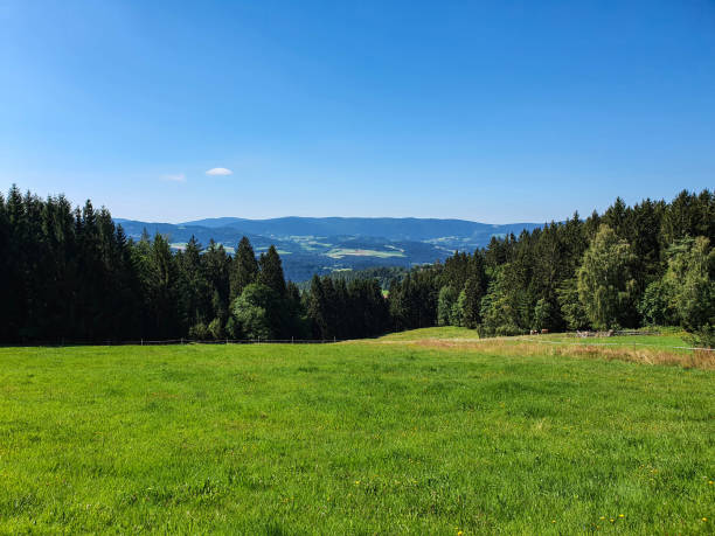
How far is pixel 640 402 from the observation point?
14641mm

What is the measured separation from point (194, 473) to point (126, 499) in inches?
55.7

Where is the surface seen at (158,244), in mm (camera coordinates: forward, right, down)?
(64625, -32518, -3814)

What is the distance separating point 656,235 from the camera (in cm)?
7162

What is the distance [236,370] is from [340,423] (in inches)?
410

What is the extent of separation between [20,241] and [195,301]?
30043 mm

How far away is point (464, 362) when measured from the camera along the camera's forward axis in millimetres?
25031

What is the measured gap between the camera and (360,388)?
674 inches

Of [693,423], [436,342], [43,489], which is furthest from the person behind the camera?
[436,342]

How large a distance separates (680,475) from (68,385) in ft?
68.8

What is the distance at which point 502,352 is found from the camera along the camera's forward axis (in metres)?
31.5

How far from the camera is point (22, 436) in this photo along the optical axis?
1036cm

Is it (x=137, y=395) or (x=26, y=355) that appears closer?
(x=137, y=395)

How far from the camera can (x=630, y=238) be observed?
2800 inches

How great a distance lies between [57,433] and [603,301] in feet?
243

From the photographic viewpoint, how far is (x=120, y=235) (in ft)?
213

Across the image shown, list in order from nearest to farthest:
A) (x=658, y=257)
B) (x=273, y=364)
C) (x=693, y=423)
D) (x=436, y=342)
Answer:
(x=693, y=423), (x=273, y=364), (x=436, y=342), (x=658, y=257)

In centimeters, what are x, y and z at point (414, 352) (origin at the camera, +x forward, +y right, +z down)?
(3288, 471, 699)

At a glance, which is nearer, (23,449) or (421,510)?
(421,510)

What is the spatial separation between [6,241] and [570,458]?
196 ft

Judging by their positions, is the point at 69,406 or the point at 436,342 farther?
the point at 436,342

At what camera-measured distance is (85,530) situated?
6.29 m

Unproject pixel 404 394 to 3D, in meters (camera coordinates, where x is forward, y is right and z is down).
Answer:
(16.03, 1.92, 5.11)
